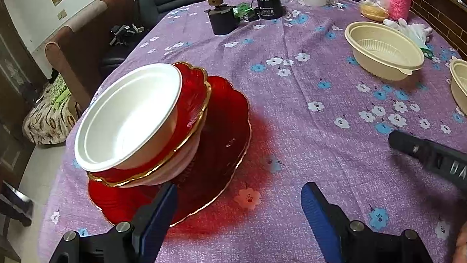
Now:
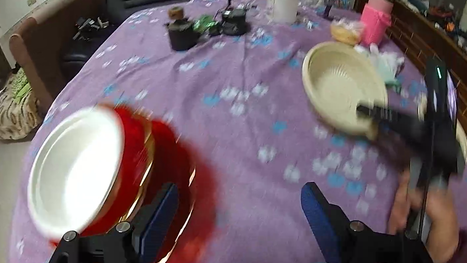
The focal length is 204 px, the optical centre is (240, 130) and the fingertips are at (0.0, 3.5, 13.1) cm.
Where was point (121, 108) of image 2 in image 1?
[179, 63]
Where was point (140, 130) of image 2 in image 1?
[197, 78]
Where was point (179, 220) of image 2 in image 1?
[232, 165]
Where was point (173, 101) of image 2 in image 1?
[222, 71]
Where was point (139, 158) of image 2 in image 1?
[194, 104]
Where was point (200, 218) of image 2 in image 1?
[253, 164]
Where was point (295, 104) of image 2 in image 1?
[337, 67]
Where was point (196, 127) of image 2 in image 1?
[246, 88]
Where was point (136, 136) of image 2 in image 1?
[193, 85]
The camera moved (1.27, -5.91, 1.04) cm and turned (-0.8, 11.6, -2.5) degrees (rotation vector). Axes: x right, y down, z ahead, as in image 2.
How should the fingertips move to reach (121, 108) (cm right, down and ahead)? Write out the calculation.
Same point in image 1: (179, 63)
Lens distortion: significant, but it mostly cancels in the depth
Corrected for the turn = (179, 63) rotated by (0.8, -11.6, 2.5) degrees = (133, 50)
Shift in y = 50 - 108 = -58 px
Pixels from centre = 50 - 130 = -80 px
Depth = (focal length * move down - pixels from centre * move ahead) / shift = (204 * (-5.91) - (-80) * 1.04) / (-58) = (-1205.64 - (-83.2)) / (-58) = -1122.44 / (-58) = 19.4 cm
Right of the camera: about -12.9 cm
Down from the camera: about -2.4 cm
From the fingertips = (right, down, depth) - fingertips = (-12.9, -2.4, 19.4) - (0.0, 3.5, 13.1) = (-12.9, -5.9, 6.3) cm
Between the fingers? no
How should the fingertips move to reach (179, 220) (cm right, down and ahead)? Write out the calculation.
Same point in image 1: (232, 165)
Lens distortion: too large to triangulate
Estimated depth: about 15.5 cm
Right of the camera: about -5.2 cm
Down from the camera: about 7.6 cm
From the fingertips = (right, down, depth) - fingertips = (-5.2, 7.6, 15.5) - (0.0, 3.5, 13.1) = (-5.2, 4.1, 2.4) cm
Between the fingers? no
